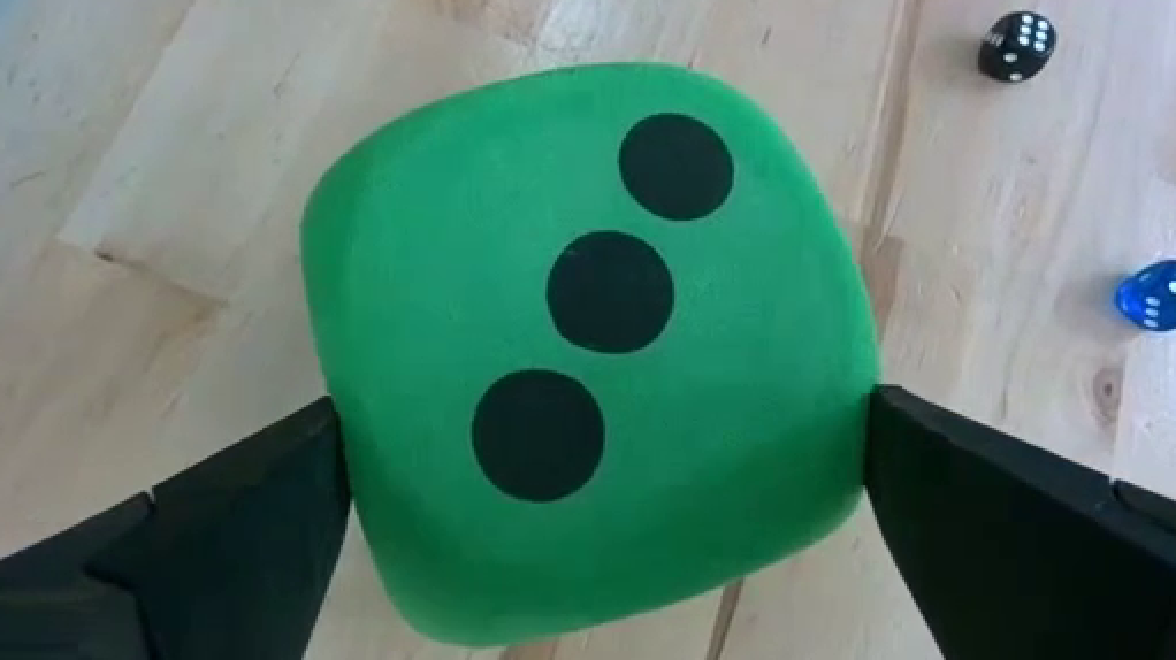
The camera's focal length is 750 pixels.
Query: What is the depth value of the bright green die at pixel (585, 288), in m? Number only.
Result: 0.101
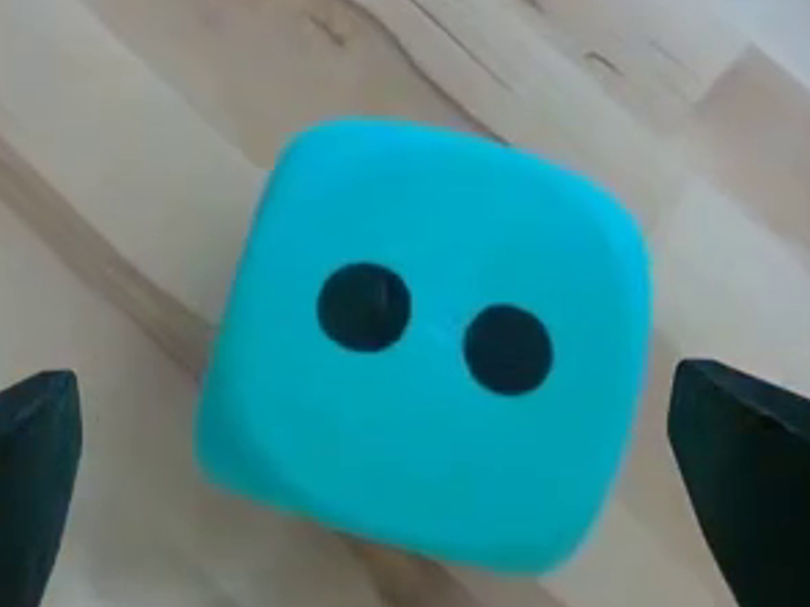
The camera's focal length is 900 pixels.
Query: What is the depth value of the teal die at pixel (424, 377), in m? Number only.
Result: 0.167
